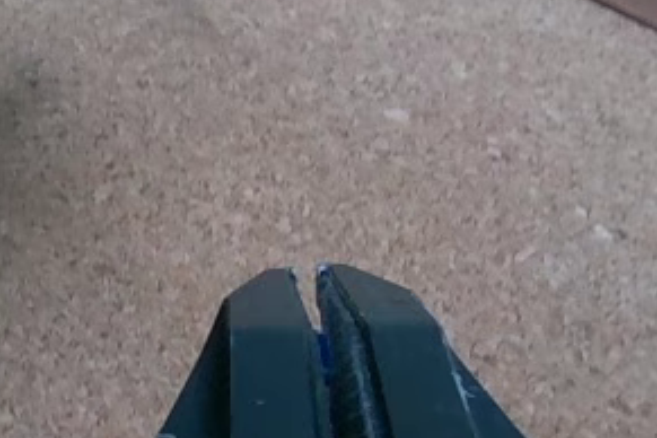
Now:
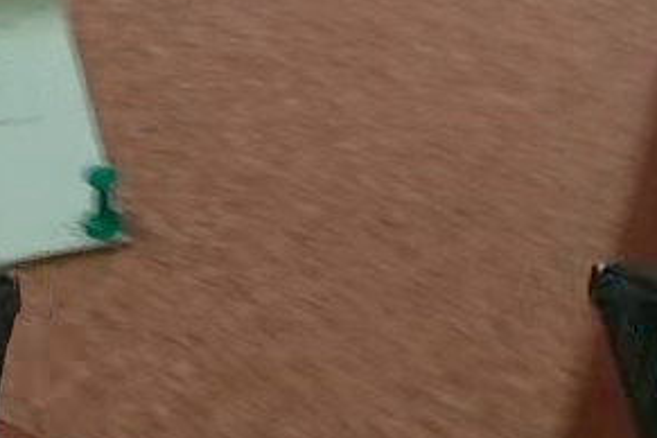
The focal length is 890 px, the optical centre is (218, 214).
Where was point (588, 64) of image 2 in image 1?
out of view
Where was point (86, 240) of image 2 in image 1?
out of view
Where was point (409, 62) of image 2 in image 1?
out of view
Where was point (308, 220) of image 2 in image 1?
out of view
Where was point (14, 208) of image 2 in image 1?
out of view
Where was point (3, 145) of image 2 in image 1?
out of view
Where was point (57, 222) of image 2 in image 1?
out of view
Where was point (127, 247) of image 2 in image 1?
out of view
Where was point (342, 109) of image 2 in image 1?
out of view
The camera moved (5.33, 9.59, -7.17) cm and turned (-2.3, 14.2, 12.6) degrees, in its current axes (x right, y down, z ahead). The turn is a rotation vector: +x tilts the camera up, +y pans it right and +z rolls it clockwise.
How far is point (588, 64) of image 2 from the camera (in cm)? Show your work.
Same point in image 1: out of view, so can't triangulate
Depth by eye ≈ 21.5 cm
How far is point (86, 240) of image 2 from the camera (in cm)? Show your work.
Same point in image 1: out of view, so can't triangulate
Depth by eye ≈ 16.9 cm
